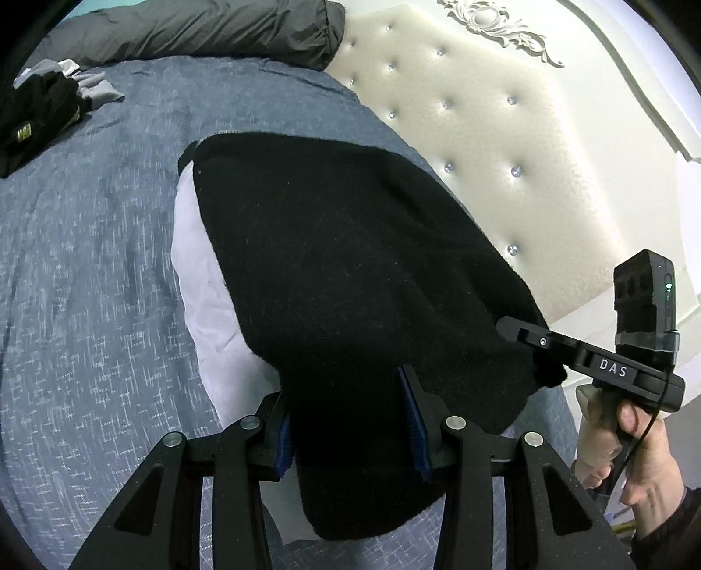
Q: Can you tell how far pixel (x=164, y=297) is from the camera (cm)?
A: 17.6
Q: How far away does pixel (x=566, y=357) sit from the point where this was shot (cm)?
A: 13.4
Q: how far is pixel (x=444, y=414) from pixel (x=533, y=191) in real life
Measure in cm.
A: 44.0
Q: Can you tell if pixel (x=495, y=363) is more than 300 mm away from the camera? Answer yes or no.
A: No.
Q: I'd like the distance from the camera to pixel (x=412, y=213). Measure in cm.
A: 20.0
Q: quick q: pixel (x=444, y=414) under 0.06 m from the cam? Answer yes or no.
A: No.
